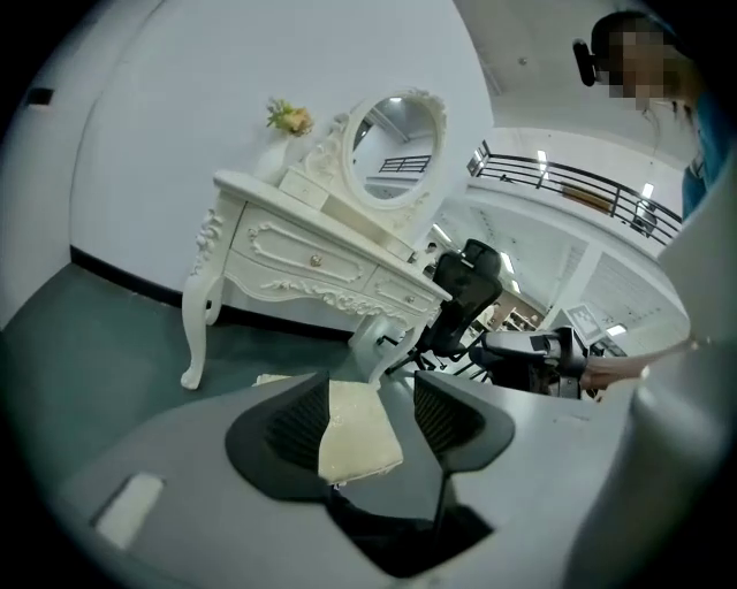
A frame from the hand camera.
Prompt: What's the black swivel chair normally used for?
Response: It's for sitting on, usually at a desk.

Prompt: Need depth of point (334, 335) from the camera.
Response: Depth: 1245 mm.

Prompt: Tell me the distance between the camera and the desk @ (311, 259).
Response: The desk @ (311, 259) sits about 414 mm away.

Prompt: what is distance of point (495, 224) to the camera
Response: It's roughly 3141 mm from the lens.

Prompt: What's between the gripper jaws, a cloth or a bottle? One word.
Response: Cloth

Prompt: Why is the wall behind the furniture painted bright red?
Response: It isn't red, the wall is white.

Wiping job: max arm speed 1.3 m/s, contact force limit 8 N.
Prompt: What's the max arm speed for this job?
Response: 1.3 m/s

